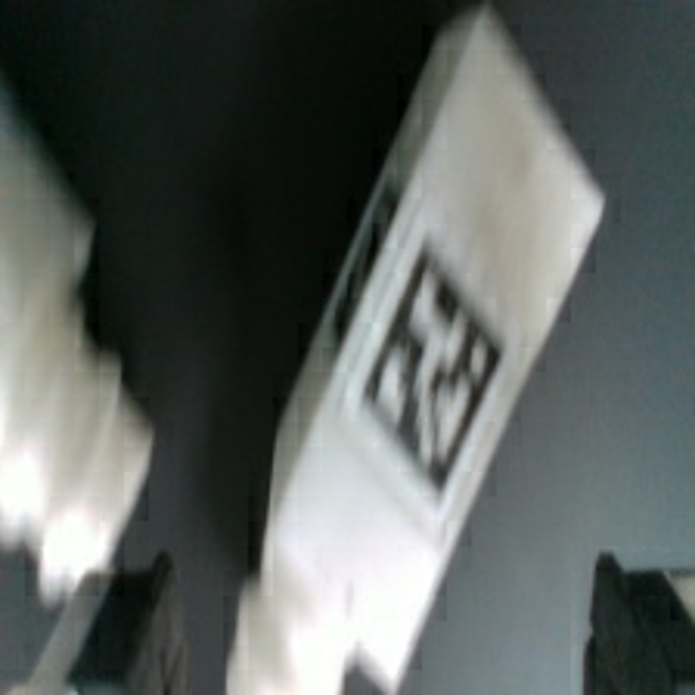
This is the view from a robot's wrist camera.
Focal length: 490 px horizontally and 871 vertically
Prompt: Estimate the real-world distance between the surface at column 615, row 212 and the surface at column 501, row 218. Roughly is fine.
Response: 0.05 m

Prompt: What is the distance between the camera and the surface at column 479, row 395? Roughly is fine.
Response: 0.09 m

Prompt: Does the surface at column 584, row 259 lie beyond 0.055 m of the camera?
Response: yes

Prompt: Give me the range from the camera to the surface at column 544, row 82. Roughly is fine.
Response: 0.12 m

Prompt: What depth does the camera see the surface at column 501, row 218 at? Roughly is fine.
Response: 0.09 m

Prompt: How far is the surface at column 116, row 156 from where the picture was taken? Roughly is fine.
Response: 0.11 m

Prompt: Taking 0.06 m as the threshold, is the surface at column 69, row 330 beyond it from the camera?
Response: yes

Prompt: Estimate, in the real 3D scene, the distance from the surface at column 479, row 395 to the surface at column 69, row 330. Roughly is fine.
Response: 0.08 m

